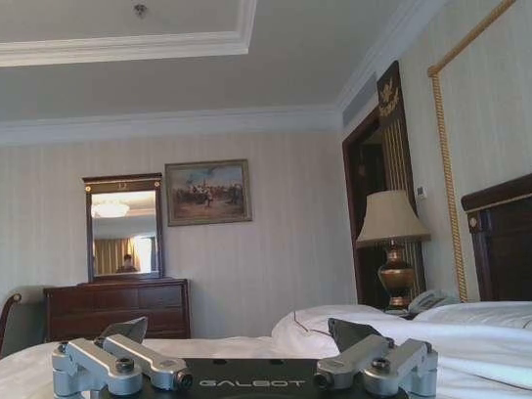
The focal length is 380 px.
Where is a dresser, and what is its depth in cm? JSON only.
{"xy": [118, 308], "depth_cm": 293.8}
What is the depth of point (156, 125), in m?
3.540
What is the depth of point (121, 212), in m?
3.431
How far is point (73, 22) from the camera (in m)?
2.381
